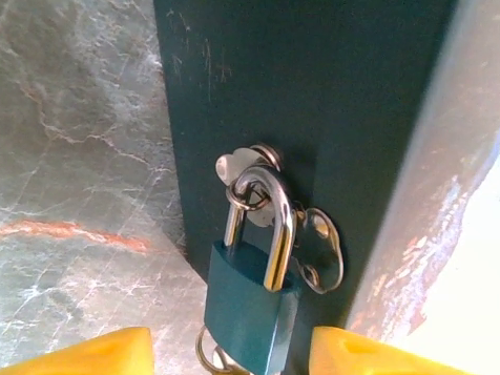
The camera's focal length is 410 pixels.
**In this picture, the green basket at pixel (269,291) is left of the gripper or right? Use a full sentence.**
I don't see a green basket.

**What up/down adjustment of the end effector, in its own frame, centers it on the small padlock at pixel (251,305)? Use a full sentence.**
From the hand camera's perspective, the small padlock at pixel (251,305) is offset from the gripper centerline by 0.9 centimeters up.

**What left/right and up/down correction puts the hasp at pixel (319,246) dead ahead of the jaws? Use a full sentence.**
To aim the arm at the hasp at pixel (319,246), jog it 1.9 centimeters right and 2.5 centimeters up.

